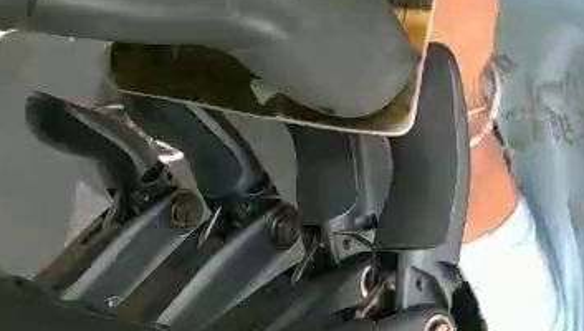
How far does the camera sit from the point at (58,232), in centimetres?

Approximately 148.4 cm.

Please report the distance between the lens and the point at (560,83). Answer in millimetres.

Approximately 686 mm.

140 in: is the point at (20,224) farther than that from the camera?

Nope.

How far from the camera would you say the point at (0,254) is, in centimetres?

Approximately 140.1 cm.

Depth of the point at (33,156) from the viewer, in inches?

Approximately 59.6 in.

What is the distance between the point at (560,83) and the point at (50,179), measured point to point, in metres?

Approximately 1.121 m.

